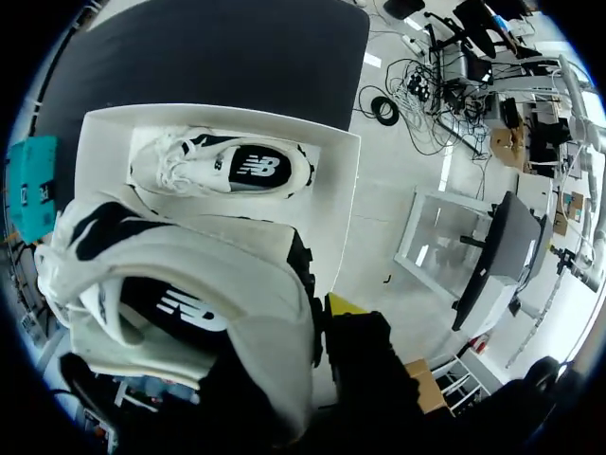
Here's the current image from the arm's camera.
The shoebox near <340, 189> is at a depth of 22 cm.
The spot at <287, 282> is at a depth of 9 cm.
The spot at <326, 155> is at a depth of 29 cm.
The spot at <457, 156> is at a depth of 125 cm.
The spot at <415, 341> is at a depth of 187 cm.
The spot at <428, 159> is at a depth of 121 cm.
